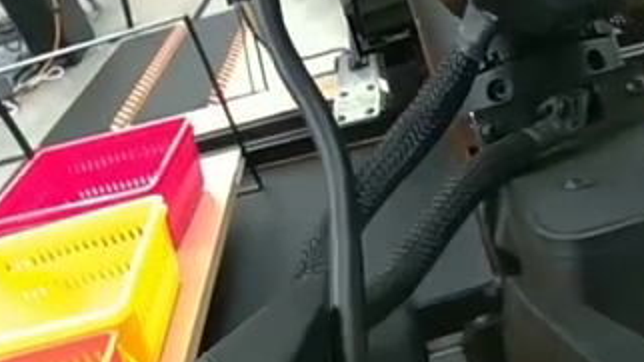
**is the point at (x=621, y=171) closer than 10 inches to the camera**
Yep.

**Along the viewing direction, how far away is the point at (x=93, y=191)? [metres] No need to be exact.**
Roughly 0.60 metres.

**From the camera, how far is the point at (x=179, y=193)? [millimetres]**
Roughly 525 millimetres.

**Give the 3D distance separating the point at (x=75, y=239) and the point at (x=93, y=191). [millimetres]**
Roughly 131 millimetres.

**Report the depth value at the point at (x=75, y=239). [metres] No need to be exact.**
Roughly 0.48 metres.

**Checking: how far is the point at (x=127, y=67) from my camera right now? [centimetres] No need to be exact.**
Roughly 382 centimetres.

